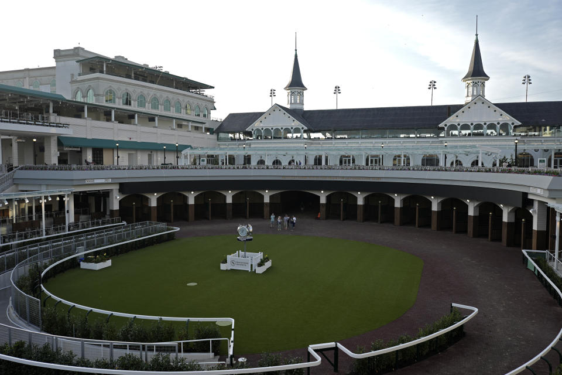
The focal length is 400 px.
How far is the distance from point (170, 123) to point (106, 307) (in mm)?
49250

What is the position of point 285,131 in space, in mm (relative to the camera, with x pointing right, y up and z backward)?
(699, 8905, -64000)

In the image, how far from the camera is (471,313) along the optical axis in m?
16.9

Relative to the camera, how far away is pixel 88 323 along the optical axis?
15.5 meters

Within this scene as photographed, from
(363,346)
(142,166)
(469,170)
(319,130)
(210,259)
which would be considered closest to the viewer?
(363,346)

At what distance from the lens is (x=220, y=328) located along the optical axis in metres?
17.0

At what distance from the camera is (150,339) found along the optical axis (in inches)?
576

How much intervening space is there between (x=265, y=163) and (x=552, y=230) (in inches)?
1293

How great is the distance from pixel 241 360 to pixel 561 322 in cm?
1391

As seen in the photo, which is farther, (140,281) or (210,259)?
(210,259)

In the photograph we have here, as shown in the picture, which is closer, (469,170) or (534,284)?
(534,284)

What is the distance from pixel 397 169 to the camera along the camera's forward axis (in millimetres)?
43750

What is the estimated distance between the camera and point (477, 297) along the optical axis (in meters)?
20.6

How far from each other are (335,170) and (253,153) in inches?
457

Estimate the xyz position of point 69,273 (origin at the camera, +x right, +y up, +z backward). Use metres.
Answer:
(-13.48, -5.46, -25.59)

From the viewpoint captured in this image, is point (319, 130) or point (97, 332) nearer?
point (97, 332)

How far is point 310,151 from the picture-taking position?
5222cm

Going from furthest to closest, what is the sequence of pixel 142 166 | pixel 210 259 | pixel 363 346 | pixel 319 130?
pixel 319 130 > pixel 142 166 > pixel 210 259 > pixel 363 346

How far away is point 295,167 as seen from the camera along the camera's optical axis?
48.7 metres

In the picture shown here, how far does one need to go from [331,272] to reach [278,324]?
8904 mm

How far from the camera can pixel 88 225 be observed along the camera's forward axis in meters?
35.9

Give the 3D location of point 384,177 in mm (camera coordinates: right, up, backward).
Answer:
(11371, 1057, -43969)

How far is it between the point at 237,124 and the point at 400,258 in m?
48.5
